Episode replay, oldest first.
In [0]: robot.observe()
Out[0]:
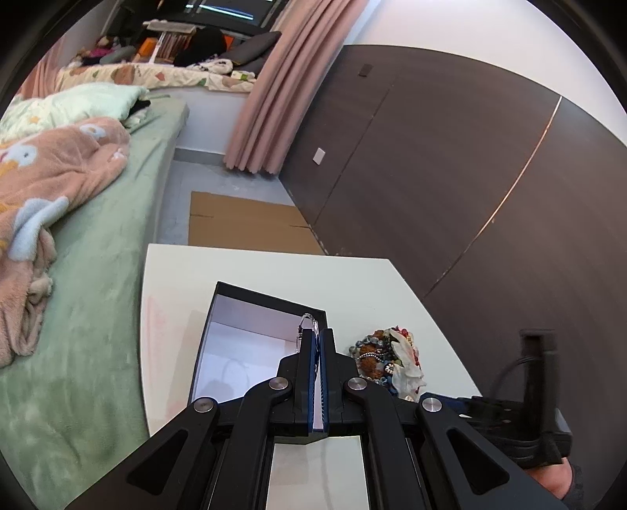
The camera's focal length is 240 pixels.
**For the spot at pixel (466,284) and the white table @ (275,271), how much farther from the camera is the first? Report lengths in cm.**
The spot at pixel (466,284) is farther by 32.2 cm.

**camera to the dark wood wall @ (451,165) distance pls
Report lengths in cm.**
The depth is 67.4 cm.

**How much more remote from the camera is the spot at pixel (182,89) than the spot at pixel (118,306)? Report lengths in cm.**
Around 80.7 cm deeper.

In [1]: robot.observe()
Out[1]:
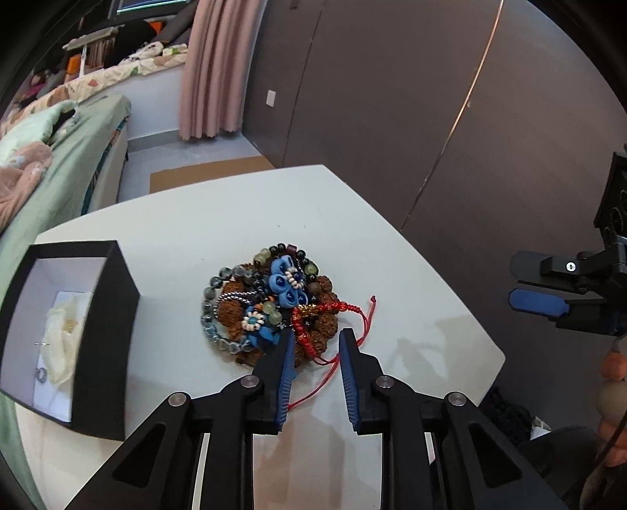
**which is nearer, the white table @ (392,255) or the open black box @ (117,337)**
The open black box is the nearer one.

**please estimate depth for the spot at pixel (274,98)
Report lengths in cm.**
It's about 101.3 cm away.

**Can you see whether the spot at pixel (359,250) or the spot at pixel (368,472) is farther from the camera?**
The spot at pixel (359,250) is the farther one.

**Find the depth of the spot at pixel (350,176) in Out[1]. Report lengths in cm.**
Approximately 77.5 cm.

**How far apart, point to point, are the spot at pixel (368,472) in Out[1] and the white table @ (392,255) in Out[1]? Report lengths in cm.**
About 20.1 cm, straight-line.

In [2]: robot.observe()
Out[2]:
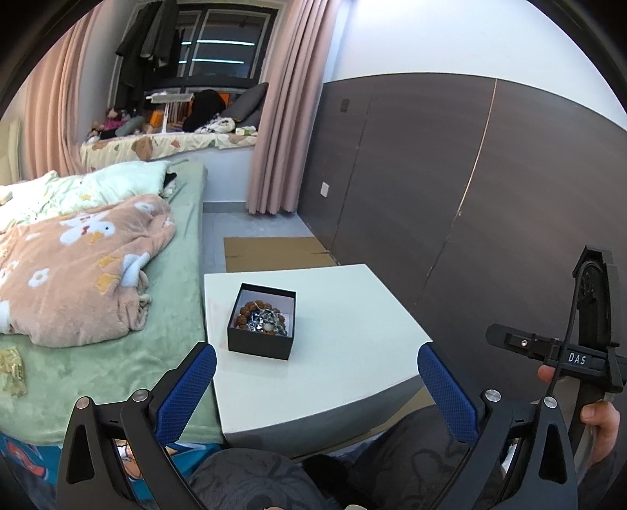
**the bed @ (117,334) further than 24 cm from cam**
Yes.

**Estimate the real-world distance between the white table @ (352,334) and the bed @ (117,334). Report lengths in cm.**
44.3 cm or so.

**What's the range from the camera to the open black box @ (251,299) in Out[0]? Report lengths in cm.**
Maybe 20.6 cm.

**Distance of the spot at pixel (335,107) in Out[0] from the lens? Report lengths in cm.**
118.1 cm from the camera.

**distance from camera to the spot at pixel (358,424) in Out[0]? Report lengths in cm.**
Maybe 6.5 cm.

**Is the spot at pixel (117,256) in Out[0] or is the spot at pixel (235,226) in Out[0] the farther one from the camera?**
That's the spot at pixel (235,226) in Out[0].

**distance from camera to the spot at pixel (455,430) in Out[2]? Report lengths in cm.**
Depth: 6.6 cm.

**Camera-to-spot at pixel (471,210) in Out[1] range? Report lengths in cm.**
Looks like 47.3 cm.

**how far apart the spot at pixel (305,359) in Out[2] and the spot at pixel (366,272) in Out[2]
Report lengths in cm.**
My estimate is 34.2 cm.

